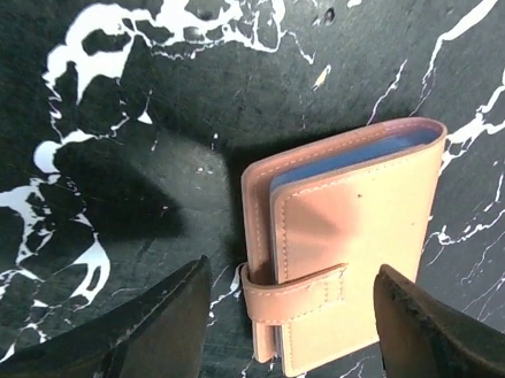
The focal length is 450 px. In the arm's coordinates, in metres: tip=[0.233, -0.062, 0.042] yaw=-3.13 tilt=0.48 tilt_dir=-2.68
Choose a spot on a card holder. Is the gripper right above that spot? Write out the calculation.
Card holder: at (322, 229)
Going straight down, the gripper lands at: (284, 256)
Gap right in the image: about 0.014 m
Gap up in the image: about 0.007 m
Image right, in the arm's axes = (cos(yaw), sin(yaw)) = (cos(-3.13), sin(-3.13)) = (-1.000, -0.012)
Image up, in the arm's axes = (-sin(yaw), cos(yaw)) = (0.012, -1.000)
Move = gap right * image right + gap up * image up = 0.014 * (-1.000, -0.012) + 0.007 * (0.012, -1.000) = (-0.014, -0.007) m
Target = tip + move = (0.233, -0.062) + (-0.014, -0.007) = (0.219, -0.069) m
Distance to move = sqrt((-0.014)^2 + (-0.007)^2) = 0.016 m
Lined up (within 0.02 m)? 0.016 < 0.02, so yes
